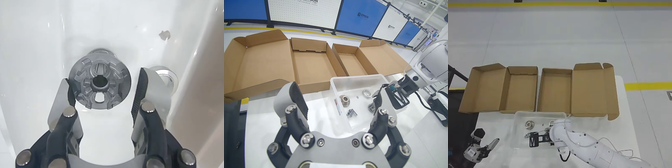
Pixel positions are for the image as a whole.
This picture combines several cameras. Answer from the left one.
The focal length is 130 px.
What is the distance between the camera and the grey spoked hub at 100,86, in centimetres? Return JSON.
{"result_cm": 11.6}

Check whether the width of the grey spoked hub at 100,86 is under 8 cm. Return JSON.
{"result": true}

